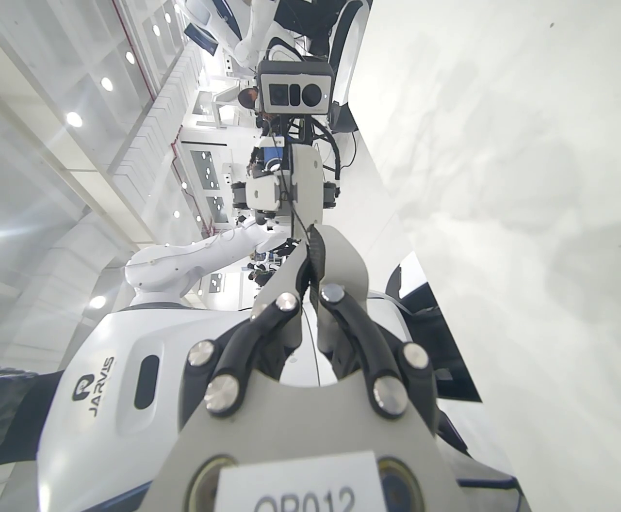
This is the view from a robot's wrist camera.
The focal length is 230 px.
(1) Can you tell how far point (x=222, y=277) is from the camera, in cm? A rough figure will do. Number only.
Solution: 540
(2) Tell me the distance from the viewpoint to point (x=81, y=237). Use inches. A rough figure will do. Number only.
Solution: 145
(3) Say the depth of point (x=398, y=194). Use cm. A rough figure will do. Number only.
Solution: 29
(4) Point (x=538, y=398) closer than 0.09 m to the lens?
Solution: nope
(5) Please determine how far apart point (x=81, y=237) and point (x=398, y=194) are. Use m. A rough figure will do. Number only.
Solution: 5.33
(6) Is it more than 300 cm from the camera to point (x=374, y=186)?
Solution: nope
